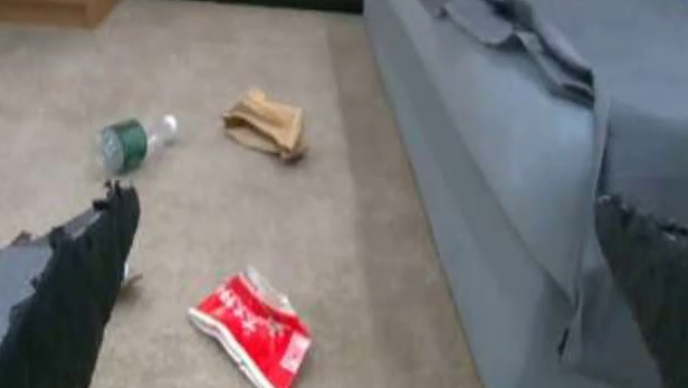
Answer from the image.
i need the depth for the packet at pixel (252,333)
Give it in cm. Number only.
68.6

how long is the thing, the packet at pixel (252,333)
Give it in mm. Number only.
154

